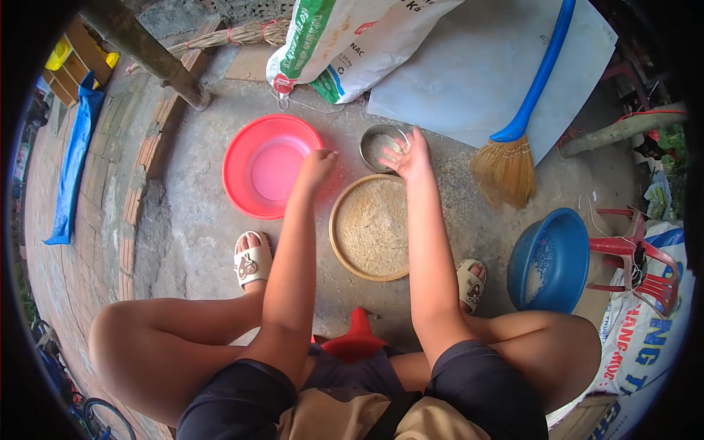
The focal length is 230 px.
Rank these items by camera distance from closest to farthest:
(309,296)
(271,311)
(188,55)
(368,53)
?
(271,311) → (309,296) → (368,53) → (188,55)

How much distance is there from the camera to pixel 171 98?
49.4 cm

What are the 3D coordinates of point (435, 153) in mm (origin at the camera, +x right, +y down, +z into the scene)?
(220, -184, 594)

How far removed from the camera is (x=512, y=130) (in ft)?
1.51

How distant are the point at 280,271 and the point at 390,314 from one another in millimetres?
386

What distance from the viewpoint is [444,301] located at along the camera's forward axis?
1.005 feet

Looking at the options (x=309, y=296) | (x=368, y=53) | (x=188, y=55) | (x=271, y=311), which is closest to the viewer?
(x=271, y=311)

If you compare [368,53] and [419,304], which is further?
[368,53]

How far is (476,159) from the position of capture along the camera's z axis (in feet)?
1.89

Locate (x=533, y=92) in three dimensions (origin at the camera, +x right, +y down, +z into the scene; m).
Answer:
(0.419, -0.301, 0.348)

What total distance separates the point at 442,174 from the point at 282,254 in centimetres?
47.9

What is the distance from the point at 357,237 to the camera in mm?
576

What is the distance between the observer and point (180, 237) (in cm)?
54.1

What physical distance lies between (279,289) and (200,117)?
0.66 meters

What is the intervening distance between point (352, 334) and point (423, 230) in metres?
0.30

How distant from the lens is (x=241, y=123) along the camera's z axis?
0.57m

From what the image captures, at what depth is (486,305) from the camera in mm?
573

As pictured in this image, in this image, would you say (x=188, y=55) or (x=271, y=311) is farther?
(x=188, y=55)

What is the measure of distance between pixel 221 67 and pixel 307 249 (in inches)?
29.25

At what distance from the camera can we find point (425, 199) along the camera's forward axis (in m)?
0.35

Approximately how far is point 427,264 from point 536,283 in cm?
63.1

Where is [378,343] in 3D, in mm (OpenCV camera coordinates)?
(46, 273, 440)

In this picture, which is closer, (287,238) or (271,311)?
(271,311)
